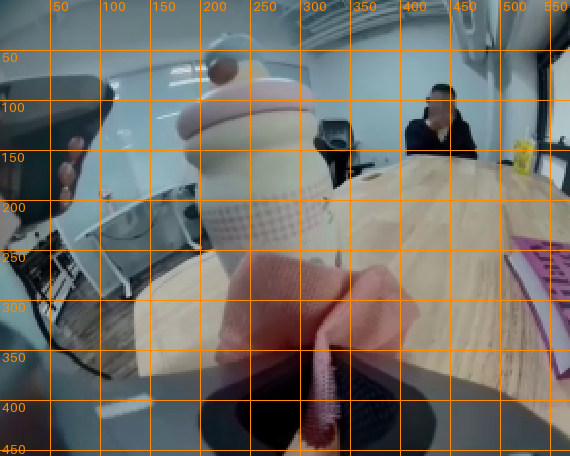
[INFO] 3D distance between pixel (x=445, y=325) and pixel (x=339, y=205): 32 centimetres
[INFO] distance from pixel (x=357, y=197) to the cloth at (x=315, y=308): 36 centimetres
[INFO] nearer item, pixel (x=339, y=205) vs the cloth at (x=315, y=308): the cloth at (x=315, y=308)
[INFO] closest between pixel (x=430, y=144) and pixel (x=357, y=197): pixel (x=357, y=197)
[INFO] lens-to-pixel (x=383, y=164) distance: 310 centimetres
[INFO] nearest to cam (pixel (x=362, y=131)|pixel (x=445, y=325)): pixel (x=445, y=325)
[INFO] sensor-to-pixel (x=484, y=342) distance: 7 centimetres
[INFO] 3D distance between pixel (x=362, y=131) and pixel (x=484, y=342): 382 centimetres
